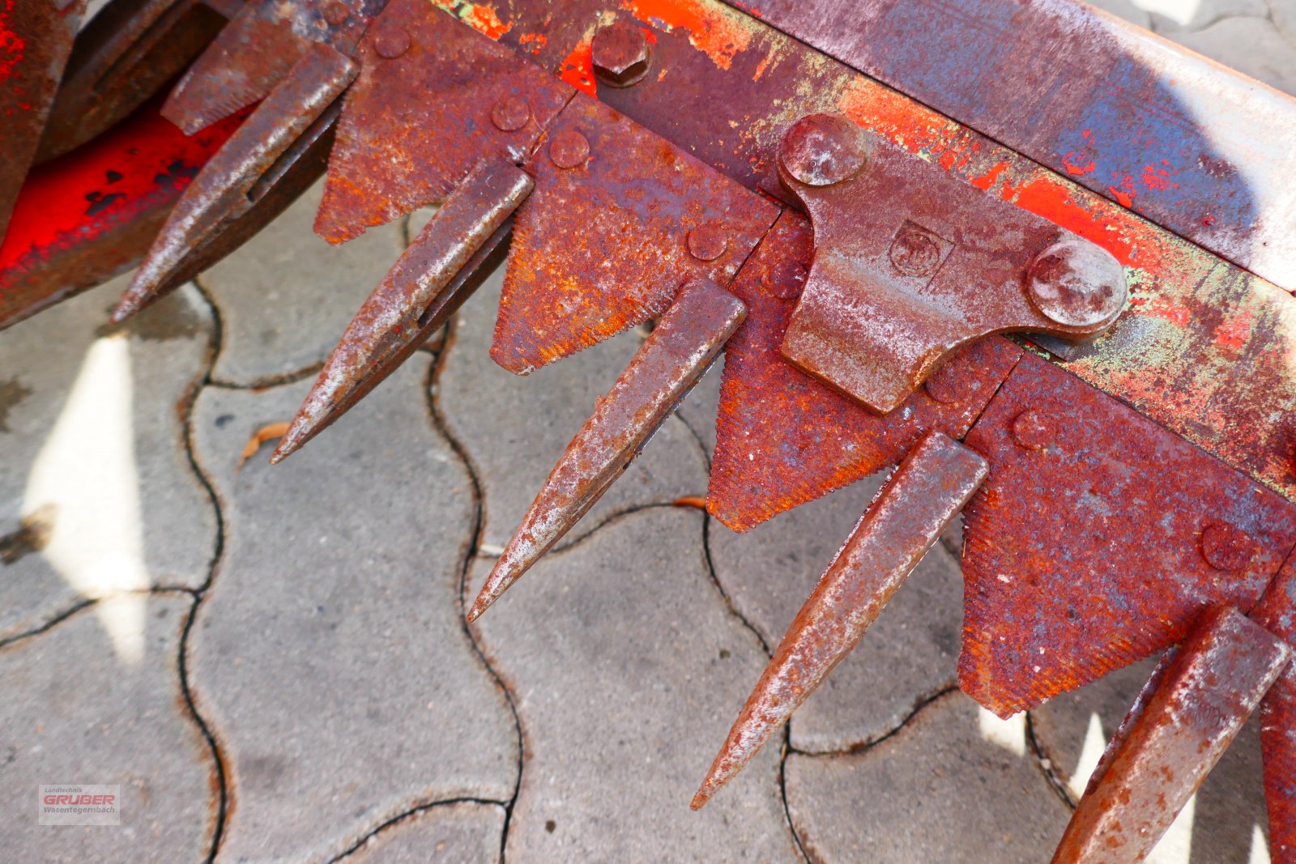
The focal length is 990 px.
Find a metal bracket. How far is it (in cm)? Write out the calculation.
Location: (922, 265)
Endpoints: (779, 176), (1116, 317)
Size in the image = √((1116 − 779)² + (317 − 176)²) = 365 px
Physical size ≈ 9.7 cm
Depth = focal length × physical size ÷ size in the image = 990 × 9.7 ÷ 365 = 26.3 cm
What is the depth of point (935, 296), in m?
0.26
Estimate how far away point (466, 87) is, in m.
0.30
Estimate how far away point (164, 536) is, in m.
0.40
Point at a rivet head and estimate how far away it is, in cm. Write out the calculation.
Location: (1077, 284)
Endpoints: (1029, 271), (1127, 298)
Size in the image = √((1127 − 1029)² + (298 − 271)²) = 102 px
Physical size ≈ 2.6 cm
Depth = focal length × physical size ÷ size in the image = 990 × 2.6 ÷ 102 = 25.2 cm
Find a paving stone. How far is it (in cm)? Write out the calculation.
Location: (548, 425)
Endpoints: (445, 365), (704, 492)
Size in the image = √((704 − 445)² + (492 − 365)²) = 288 px
Physical size ≈ 12.5 cm
Depth = focal length × physical size ÷ size in the image = 990 × 12.5 ÷ 288 = 43.0 cm
